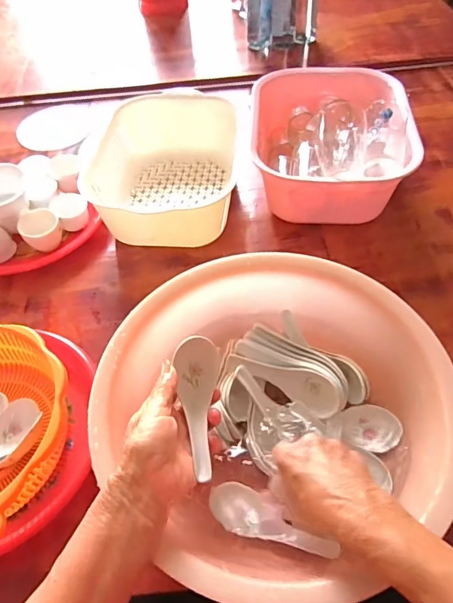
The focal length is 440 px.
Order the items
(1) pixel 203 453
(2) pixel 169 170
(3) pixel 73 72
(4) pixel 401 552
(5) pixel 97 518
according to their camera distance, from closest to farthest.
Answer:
(4) pixel 401 552 < (5) pixel 97 518 < (1) pixel 203 453 < (2) pixel 169 170 < (3) pixel 73 72

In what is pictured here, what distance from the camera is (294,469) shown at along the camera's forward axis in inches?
14.05

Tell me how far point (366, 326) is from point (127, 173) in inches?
19.46

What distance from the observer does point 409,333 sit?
1.437 feet

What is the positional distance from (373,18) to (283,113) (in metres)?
0.560

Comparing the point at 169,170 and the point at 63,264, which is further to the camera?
the point at 169,170

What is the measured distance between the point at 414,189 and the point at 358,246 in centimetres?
16.5

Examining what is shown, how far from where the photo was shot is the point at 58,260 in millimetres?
650

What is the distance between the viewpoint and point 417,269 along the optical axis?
604mm

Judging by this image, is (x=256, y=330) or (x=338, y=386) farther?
(x=256, y=330)

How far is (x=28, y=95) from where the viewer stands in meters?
0.933

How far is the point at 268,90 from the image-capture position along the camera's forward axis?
2.369 ft

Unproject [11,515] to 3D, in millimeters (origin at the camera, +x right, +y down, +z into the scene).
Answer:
(-214, 213, 442)

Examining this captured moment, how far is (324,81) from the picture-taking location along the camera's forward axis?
71.5 cm

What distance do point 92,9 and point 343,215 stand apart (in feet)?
7.431

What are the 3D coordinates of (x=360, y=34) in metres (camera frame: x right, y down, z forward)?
(0.308, -0.616, 1.017)

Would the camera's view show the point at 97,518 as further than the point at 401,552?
Yes

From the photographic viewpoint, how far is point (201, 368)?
42.6cm

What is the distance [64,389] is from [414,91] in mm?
857

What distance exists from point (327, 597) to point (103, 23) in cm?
262.1

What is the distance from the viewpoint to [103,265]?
647mm

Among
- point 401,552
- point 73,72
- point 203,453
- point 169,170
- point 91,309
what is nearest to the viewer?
point 401,552

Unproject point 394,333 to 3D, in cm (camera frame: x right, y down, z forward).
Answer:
(17.2, 3.3, 45.2)
